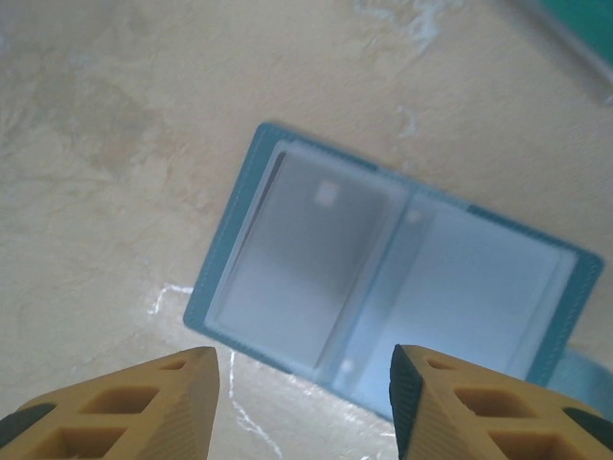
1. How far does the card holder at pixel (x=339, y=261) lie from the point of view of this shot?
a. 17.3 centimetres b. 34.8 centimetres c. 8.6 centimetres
a
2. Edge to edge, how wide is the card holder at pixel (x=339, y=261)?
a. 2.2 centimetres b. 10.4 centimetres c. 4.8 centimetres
b
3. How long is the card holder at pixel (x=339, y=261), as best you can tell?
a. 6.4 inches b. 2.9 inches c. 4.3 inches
a
